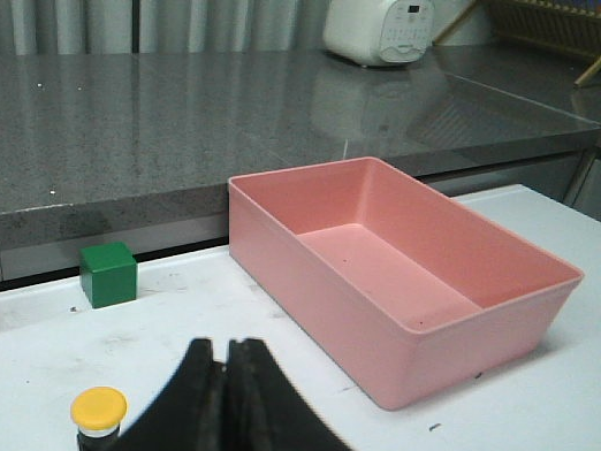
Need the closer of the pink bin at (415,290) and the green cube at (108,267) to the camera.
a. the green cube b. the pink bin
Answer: a
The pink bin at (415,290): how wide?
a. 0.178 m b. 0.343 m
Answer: b
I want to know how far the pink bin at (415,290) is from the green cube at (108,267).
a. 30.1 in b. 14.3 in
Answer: b
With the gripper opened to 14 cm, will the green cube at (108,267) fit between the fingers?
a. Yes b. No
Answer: a
